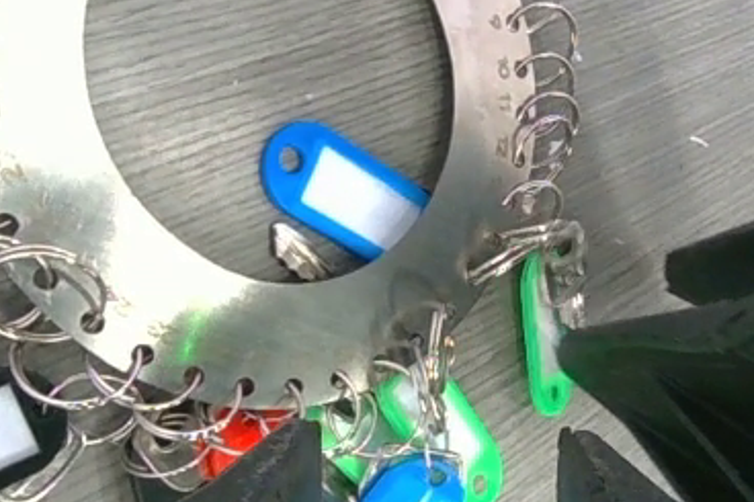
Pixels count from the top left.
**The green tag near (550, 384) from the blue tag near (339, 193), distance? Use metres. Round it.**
0.08

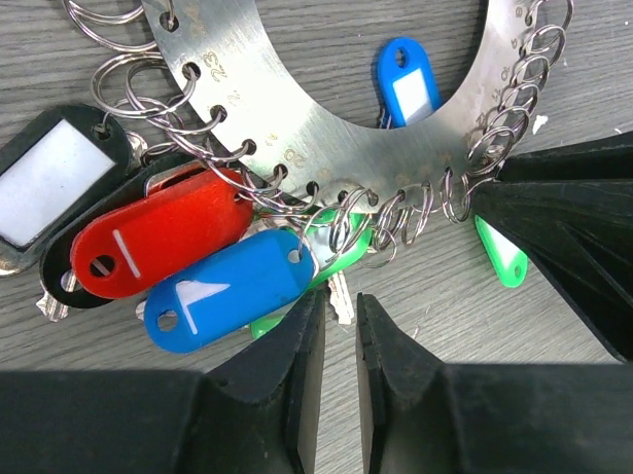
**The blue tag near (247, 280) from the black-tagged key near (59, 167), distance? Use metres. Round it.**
0.05

